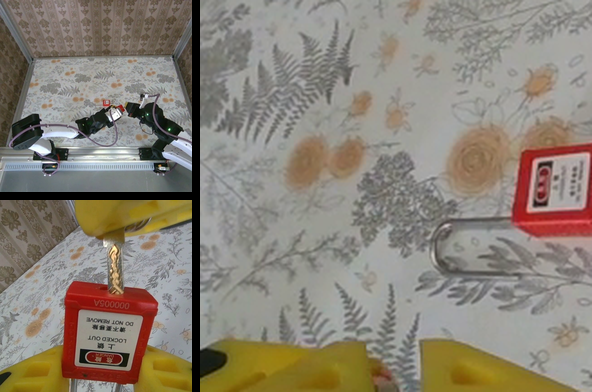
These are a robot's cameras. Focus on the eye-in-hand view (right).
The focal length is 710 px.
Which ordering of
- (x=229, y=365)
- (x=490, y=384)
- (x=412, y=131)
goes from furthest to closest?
(x=412, y=131) → (x=229, y=365) → (x=490, y=384)

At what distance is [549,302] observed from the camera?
33.2 centimetres

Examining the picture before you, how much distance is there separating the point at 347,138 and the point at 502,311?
177 mm

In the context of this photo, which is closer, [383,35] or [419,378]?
[419,378]

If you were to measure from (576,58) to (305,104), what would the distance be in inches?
8.66

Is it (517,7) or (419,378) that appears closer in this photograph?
(419,378)

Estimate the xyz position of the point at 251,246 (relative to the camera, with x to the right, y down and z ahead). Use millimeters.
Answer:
(-101, 34, 499)

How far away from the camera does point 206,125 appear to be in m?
0.607

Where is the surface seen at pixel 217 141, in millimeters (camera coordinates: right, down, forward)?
(-149, -46, 584)

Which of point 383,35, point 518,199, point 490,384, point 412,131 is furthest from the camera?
point 383,35

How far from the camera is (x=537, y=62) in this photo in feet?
1.268

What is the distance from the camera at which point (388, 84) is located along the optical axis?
0.464m

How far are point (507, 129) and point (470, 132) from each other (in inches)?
1.02

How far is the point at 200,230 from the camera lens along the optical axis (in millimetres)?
548

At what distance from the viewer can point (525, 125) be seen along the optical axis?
37.6 cm

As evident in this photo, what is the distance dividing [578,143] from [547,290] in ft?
0.241

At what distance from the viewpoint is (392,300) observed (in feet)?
1.296

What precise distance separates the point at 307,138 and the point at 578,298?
24.6cm

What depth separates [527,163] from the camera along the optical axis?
0.340 m

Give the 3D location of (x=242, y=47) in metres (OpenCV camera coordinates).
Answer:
(-0.137, -0.132, 0.617)

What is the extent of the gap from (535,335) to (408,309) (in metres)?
0.079

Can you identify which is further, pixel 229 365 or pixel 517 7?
pixel 517 7

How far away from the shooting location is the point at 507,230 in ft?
1.184
